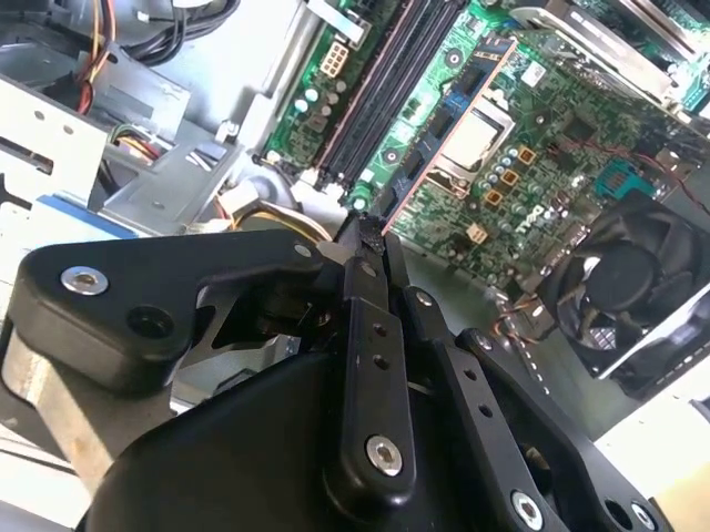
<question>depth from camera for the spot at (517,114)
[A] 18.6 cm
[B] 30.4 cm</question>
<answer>[B]</answer>
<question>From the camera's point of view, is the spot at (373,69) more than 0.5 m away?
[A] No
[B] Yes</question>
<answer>[A]</answer>
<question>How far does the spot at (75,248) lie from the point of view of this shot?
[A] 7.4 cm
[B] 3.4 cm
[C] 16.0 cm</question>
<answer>[A]</answer>
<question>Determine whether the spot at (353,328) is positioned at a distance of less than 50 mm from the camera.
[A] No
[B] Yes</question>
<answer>[A]</answer>
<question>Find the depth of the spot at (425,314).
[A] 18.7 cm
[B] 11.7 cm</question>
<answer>[B]</answer>
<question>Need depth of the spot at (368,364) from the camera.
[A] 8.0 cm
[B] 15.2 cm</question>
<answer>[A]</answer>
